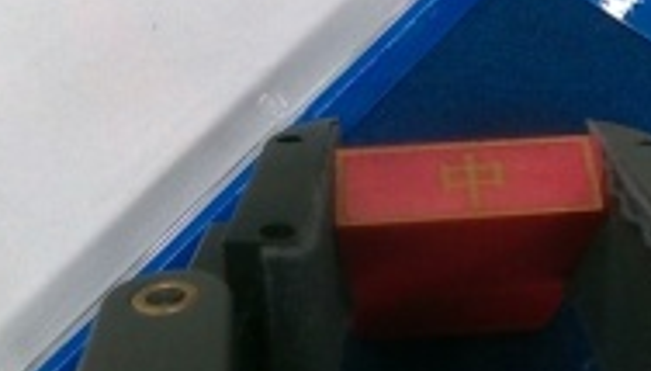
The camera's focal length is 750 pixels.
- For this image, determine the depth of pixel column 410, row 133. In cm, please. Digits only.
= 13.9
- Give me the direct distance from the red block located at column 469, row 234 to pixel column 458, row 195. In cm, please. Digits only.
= 0.5
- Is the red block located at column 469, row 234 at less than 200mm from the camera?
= Yes
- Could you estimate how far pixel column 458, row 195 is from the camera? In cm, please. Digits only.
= 8.2
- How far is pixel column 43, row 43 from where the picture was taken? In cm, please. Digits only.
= 17.3
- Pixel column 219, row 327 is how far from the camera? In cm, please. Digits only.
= 7.0
